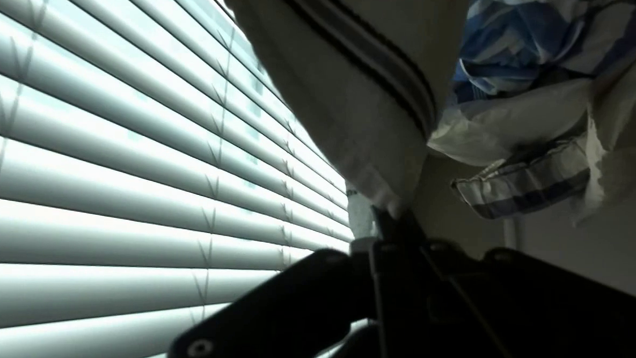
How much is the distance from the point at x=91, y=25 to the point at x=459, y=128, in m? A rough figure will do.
0.87 metres

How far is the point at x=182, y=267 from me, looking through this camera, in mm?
478 millimetres

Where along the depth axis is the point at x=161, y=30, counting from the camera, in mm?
472 millimetres

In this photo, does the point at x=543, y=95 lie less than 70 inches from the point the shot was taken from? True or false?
true

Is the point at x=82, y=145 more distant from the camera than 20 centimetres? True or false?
true

